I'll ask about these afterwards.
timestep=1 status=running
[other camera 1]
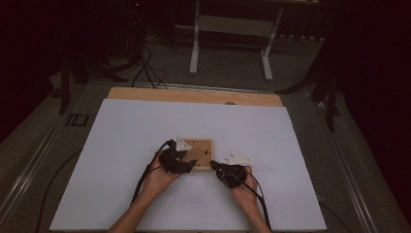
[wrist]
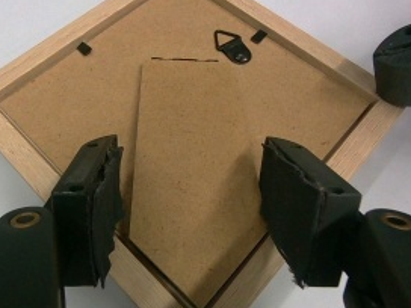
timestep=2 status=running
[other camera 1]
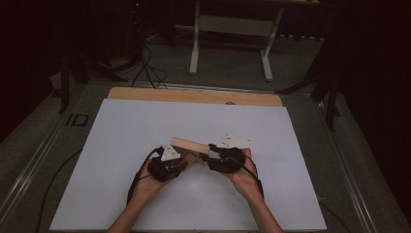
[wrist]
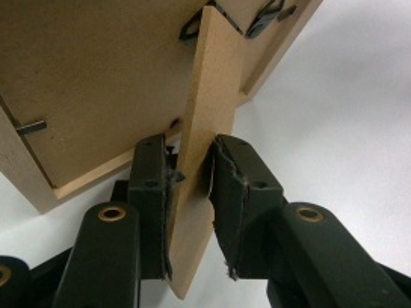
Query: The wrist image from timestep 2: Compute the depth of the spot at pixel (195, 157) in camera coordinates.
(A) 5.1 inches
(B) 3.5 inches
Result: B
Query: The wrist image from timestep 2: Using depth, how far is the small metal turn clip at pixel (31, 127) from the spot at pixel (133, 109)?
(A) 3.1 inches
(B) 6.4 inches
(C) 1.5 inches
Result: C
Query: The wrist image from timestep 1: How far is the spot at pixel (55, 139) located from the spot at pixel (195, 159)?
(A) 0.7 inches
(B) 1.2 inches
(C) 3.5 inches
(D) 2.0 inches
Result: D
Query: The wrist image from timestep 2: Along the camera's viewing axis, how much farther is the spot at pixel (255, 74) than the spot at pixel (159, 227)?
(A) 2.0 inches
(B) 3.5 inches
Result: B
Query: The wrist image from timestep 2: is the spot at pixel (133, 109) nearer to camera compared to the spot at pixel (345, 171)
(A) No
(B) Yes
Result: B
